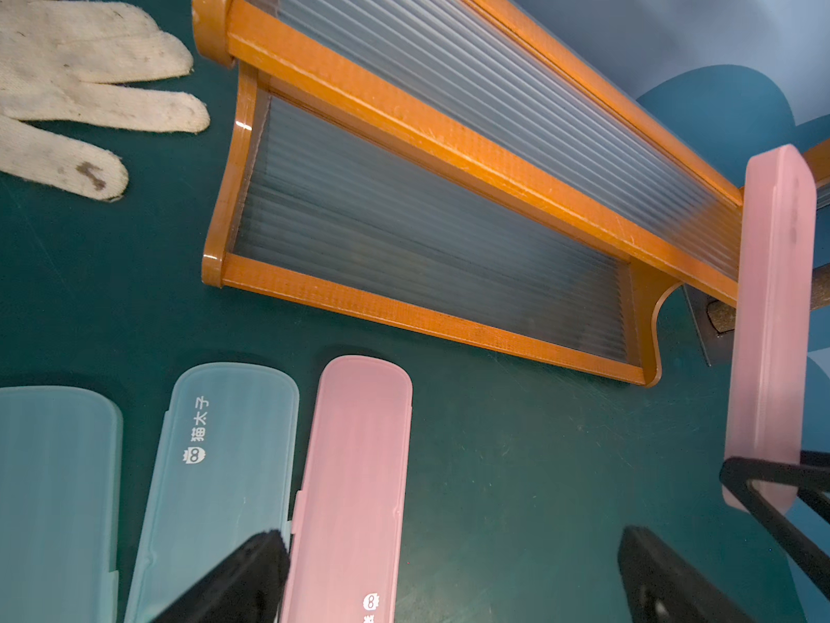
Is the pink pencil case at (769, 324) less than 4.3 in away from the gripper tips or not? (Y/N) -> N
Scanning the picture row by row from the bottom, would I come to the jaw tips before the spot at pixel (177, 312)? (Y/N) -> Y
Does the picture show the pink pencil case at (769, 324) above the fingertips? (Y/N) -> Y
